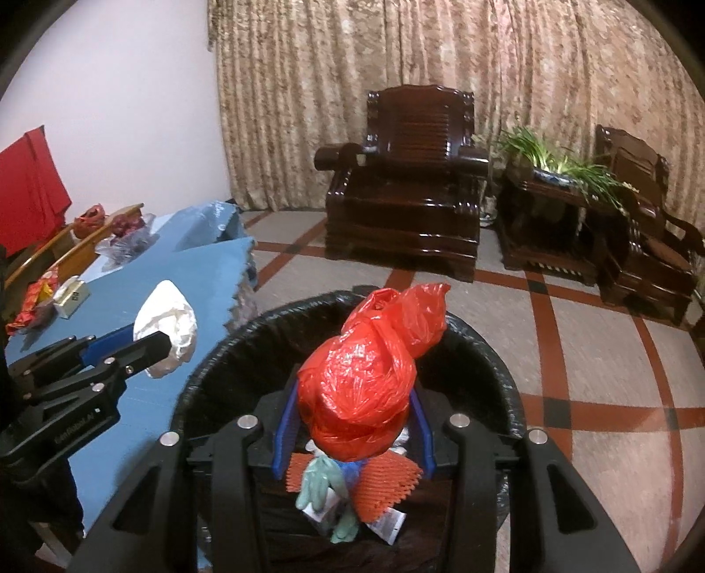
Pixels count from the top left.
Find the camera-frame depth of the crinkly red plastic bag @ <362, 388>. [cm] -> 9.3
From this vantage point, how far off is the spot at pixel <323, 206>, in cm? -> 227.2
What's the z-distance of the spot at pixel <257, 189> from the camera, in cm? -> 234.3
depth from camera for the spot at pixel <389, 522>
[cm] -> 25.0
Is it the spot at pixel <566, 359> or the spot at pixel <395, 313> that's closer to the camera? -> spot at pixel <395, 313>
